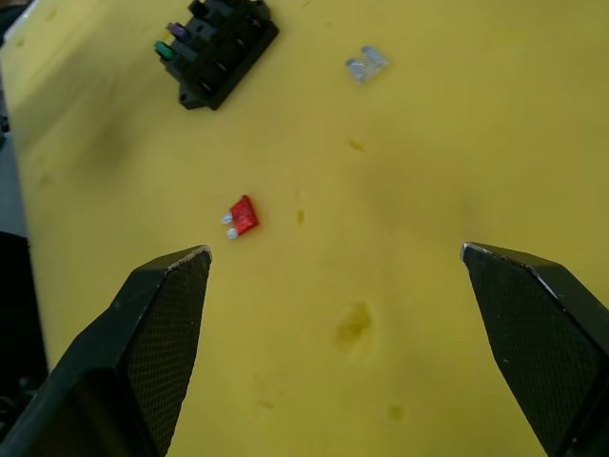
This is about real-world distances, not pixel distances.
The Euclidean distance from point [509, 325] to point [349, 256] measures 77 millimetres.
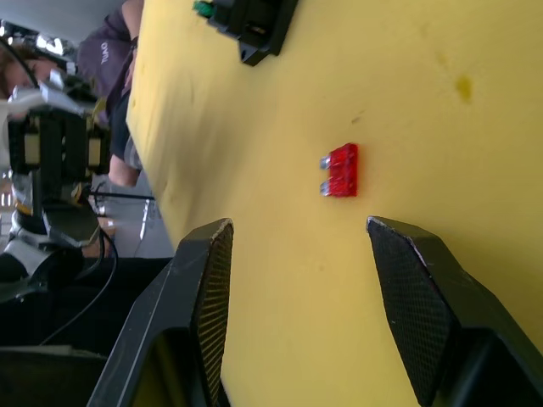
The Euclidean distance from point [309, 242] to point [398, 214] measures 44 millimetres.
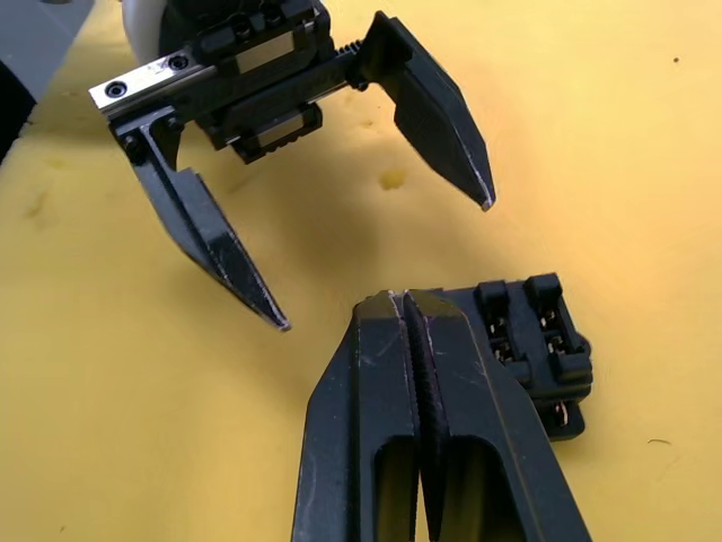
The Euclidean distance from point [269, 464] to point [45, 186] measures 155 millimetres.
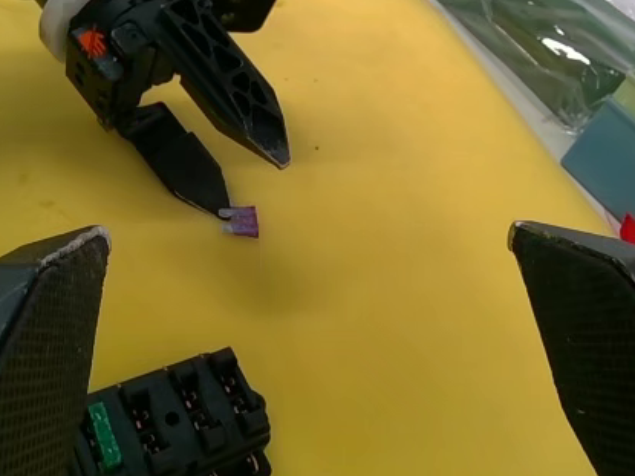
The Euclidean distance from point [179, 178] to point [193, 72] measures 69 millimetres.
